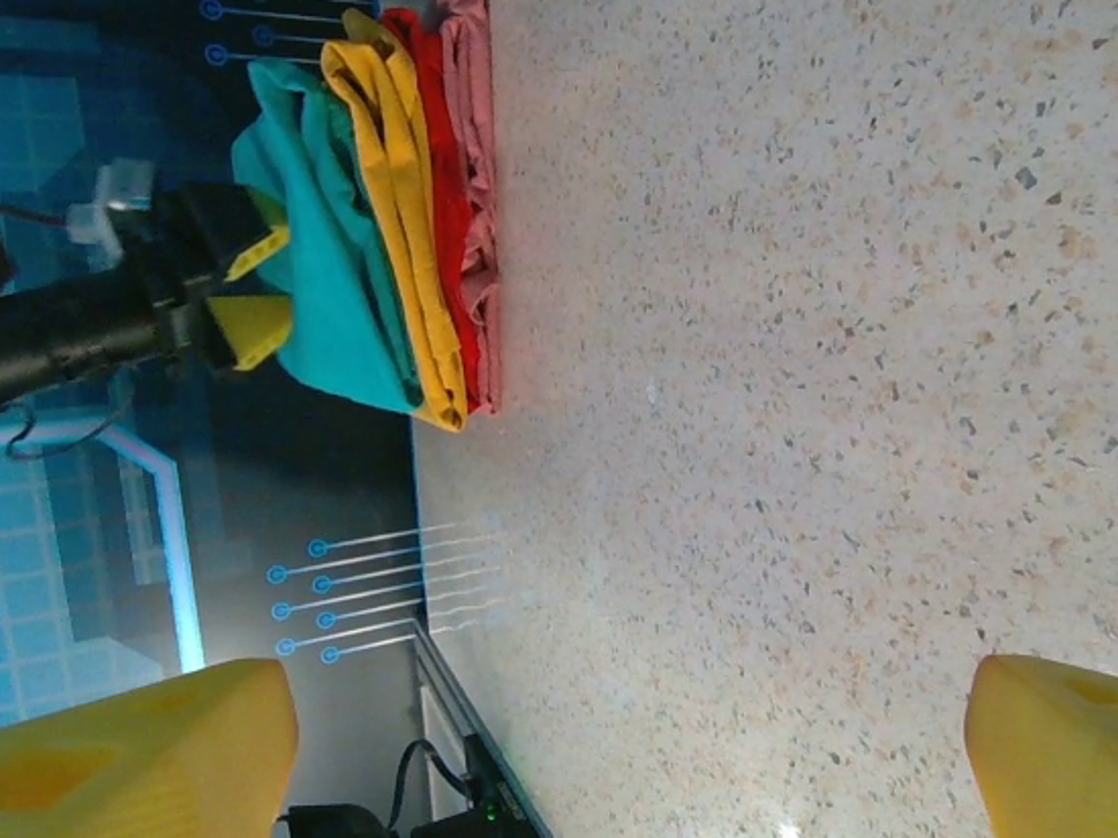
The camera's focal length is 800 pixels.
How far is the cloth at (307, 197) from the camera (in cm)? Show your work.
True span ≈ 19.5 cm
Edge pixels: (273, 59), (357, 400)
Apparent span = √((357 − 273)² + (400 − 59)²) = 351 px
Depth = focal length × true span / apparent span = 800 × 19.5 / 351 = 44.4 cm
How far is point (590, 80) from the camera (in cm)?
32.1
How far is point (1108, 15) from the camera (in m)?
0.136
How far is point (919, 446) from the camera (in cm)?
18.5
